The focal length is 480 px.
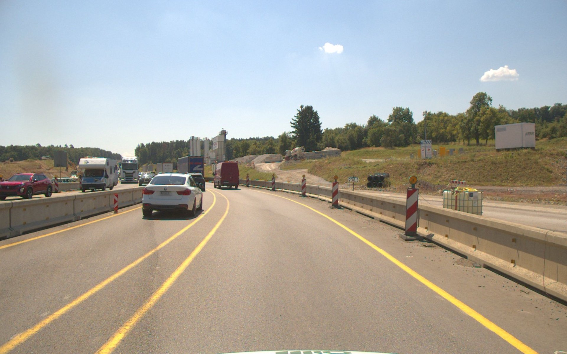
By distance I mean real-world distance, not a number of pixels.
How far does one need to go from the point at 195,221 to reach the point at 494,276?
9.82 metres

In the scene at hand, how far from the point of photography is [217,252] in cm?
900

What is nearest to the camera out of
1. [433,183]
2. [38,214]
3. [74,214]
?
[38,214]

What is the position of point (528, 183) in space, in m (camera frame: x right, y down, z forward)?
(25.54, 0.99, 50.65)

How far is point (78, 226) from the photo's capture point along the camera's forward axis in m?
13.5

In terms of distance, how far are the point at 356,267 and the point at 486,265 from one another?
2.25 metres

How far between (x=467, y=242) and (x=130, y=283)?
628cm

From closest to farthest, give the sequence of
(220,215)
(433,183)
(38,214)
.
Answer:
(38,214) < (220,215) < (433,183)

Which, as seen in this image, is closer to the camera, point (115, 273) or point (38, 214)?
point (115, 273)

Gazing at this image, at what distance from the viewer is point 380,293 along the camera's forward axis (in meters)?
6.21

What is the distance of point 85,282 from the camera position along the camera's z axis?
21.7 feet

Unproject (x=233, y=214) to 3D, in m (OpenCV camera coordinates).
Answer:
(-2.06, 1.44, 18.05)

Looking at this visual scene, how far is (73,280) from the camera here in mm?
6748

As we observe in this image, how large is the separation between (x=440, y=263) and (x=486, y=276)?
1087mm

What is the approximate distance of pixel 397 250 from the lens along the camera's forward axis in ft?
31.8

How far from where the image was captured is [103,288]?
628 centimetres

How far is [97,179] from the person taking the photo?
142ft

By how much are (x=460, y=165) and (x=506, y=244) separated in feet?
178

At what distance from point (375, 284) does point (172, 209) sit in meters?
10.2

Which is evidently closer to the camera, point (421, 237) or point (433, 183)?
point (421, 237)

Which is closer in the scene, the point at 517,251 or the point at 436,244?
the point at 517,251

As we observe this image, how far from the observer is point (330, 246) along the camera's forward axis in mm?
10220

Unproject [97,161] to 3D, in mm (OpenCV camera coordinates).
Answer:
(-17439, -1073, 43699)
